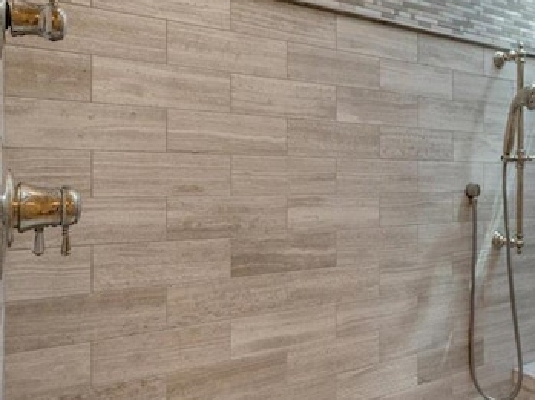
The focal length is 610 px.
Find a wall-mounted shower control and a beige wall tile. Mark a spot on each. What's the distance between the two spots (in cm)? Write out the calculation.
Wall-mounted shower control: pixel (28, 212), depth ≈ 74.4 cm
Beige wall tile: pixel (83, 318), depth ≈ 111.2 cm
Offset across the image ≈ 23.1 cm
Depth offset = 111.2 - 74.4 = 36.8 cm
Distance = sqrt(offset across the image^2 + depth offset^2) = sqrt(23.1^2 + 36.8^2) = 43.4 cm
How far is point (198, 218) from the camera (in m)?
1.213
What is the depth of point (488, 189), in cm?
164.6
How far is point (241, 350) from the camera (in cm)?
126.5
